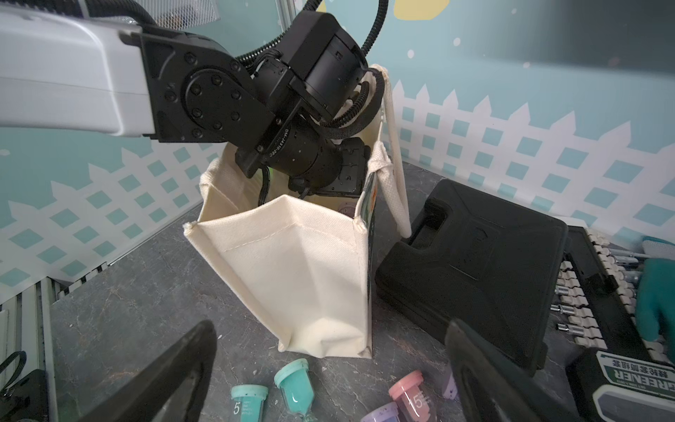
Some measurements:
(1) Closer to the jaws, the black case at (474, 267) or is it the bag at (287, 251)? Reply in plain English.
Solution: It would be the bag.
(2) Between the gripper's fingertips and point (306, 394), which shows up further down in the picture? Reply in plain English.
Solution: In the picture, point (306, 394) appears further down.
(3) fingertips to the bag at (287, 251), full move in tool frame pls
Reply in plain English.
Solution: In the end effector's own frame, reaching the bag at (287, 251) takes a move of 0.037 meters left, 0.025 meters down and 0.087 meters forward.
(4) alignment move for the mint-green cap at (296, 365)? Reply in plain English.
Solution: 0.045 meters left and 0.203 meters down in the tool frame.
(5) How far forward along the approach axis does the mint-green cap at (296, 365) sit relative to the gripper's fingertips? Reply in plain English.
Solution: 0.112 meters forward.
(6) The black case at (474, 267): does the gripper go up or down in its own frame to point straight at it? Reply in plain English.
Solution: In the end effector's frame, pointing straight at the black case at (474, 267) requires the gripper to move down.
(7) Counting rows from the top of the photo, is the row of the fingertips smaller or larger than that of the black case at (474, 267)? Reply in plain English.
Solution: The row number is larger for the fingertips.
